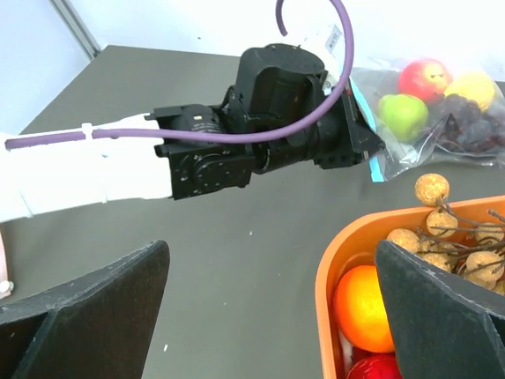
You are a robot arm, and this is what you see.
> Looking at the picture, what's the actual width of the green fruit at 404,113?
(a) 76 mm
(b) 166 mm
a
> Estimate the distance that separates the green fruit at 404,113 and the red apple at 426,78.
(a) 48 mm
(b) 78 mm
b
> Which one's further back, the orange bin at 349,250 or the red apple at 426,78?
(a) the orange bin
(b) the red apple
b
